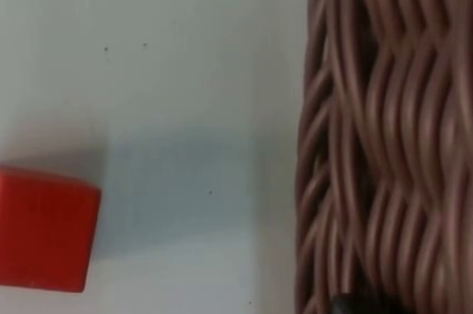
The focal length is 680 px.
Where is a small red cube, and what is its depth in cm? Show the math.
Position in the image: (37, 228)
Edge pixels: (25, 286), (45, 174)
Size in the image = sqrt((45 - 25)^2 + (286 - 174)^2) = 114 px
Physical size: about 3.2 cm
Depth = focal length * physical size / size in the image = 680 * 3.2 / 114 = 19.1 cm
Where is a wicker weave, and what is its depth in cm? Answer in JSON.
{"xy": [401, 97], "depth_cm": 13.6}
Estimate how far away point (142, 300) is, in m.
0.22
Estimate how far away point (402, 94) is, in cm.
13.5
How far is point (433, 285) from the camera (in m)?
0.12
